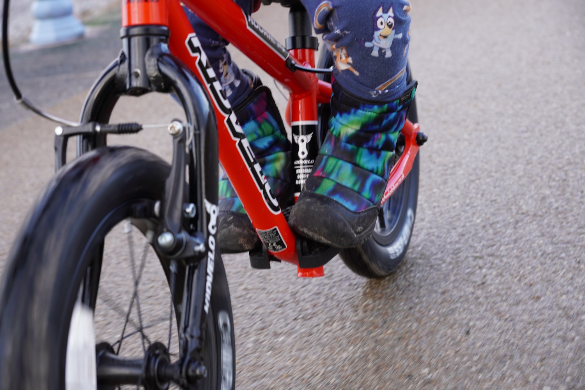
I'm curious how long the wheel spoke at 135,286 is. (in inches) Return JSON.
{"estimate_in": 4}

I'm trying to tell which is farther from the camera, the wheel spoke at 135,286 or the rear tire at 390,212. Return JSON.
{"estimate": "rear tire"}

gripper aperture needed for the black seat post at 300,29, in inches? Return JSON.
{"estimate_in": 1}

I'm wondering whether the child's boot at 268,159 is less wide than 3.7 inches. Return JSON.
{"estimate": true}

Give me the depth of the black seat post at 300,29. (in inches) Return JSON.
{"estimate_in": 40}

